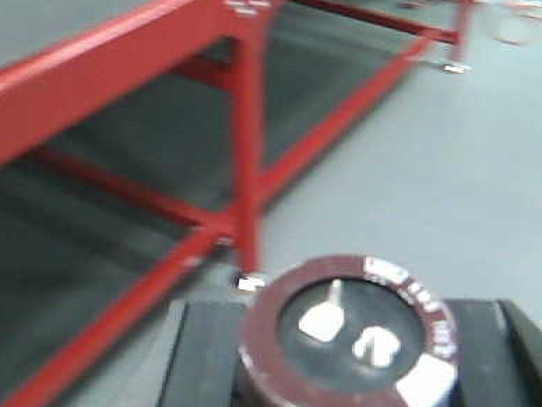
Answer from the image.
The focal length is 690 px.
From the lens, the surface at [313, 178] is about 194 centimeters away.
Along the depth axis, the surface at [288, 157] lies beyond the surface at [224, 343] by 172 centimeters.
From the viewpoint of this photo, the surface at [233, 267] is 166 centimeters away.
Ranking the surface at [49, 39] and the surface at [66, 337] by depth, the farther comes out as the surface at [66, 337].
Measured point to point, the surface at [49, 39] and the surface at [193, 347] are 90 centimeters apart.
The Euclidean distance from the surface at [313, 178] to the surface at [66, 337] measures 77 centimeters.
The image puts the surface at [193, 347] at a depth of 11 centimeters.
